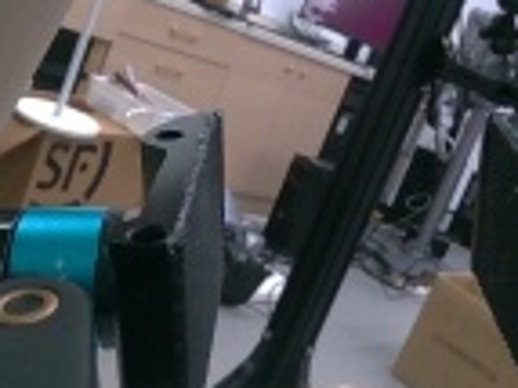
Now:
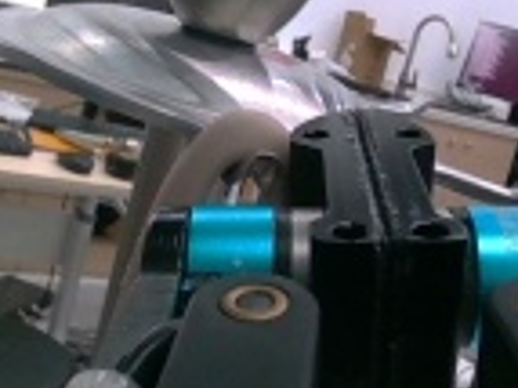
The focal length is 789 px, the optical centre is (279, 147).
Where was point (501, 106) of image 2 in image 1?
[339, 41]
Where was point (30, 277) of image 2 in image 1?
out of view
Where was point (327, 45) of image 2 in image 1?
out of view
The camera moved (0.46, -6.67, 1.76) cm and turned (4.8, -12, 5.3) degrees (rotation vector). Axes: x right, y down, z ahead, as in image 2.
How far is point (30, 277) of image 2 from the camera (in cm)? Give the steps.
In image 1: out of view, so can't triangulate
Depth by eye ≈ 245.7 cm
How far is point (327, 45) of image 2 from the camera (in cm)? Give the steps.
In image 1: out of view, so can't triangulate
Depth by eye ≈ 347.8 cm
